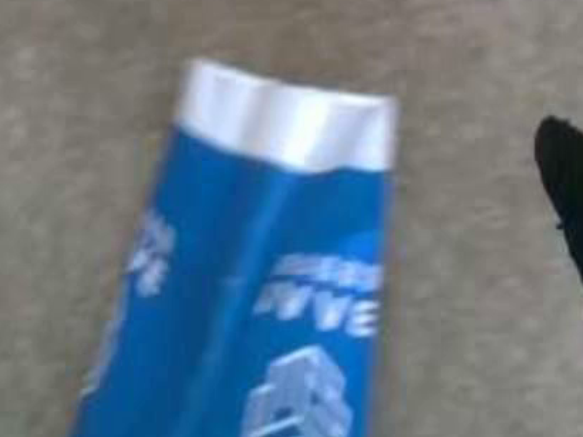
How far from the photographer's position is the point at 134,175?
0.207 metres

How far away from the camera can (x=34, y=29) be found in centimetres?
20.4

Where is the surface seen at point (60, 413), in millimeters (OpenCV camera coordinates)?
(-72, 46, 211)

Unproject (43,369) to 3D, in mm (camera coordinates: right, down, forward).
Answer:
(-78, 35, 211)

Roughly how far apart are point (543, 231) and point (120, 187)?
0.125m

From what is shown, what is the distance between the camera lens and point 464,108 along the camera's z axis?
0.207 meters

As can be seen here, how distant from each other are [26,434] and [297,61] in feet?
0.398

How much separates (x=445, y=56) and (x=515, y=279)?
2.08 inches

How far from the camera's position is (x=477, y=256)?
0.210m

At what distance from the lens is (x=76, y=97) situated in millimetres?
205

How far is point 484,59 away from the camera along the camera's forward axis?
0.206 meters

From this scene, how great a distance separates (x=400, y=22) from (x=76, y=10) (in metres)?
0.098

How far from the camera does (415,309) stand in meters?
0.211

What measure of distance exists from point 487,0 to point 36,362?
0.159 meters

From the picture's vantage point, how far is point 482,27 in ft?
0.673

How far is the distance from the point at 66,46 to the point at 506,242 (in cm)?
13.9

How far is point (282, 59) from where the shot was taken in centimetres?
20.5

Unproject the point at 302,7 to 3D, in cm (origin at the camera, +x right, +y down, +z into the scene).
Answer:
(0.3, -4.7, 20.4)
